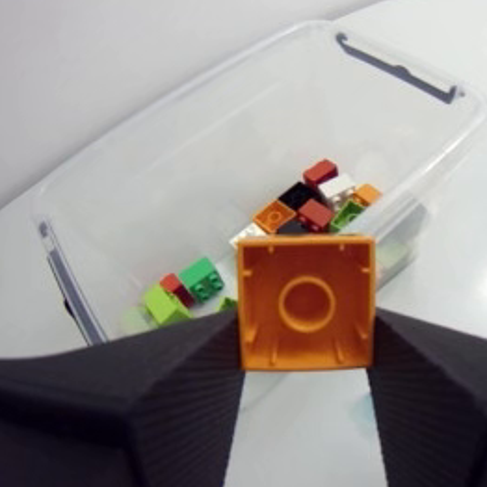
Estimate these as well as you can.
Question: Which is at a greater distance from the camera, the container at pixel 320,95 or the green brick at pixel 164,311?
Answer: The container.

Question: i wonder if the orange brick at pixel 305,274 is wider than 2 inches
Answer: Nope.

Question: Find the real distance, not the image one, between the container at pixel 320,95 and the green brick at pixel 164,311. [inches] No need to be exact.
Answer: 9 inches.

